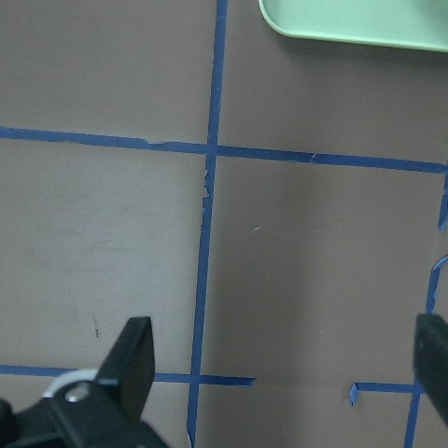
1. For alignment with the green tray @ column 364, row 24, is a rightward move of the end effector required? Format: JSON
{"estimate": true}
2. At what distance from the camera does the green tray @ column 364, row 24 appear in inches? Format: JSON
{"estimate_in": 16}
